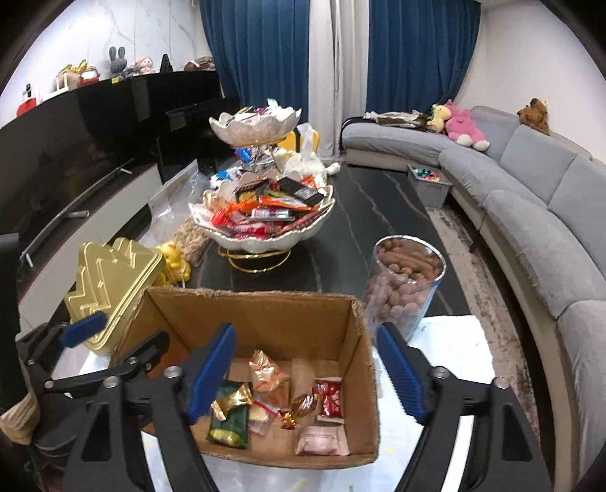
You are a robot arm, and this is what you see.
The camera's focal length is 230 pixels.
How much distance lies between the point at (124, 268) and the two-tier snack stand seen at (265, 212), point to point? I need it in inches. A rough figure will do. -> Around 10 inches.
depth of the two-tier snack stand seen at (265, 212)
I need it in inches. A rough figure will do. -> Around 15 inches.
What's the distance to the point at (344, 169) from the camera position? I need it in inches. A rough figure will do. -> Around 34 inches.
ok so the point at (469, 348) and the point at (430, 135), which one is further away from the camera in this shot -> The point at (430, 135).
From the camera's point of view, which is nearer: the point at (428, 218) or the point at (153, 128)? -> The point at (428, 218).
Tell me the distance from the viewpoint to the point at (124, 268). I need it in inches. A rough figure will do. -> Around 11 inches.
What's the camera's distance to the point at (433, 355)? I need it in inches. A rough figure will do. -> Around 12 inches.
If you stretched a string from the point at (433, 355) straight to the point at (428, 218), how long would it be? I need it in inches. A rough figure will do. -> Around 17 inches.
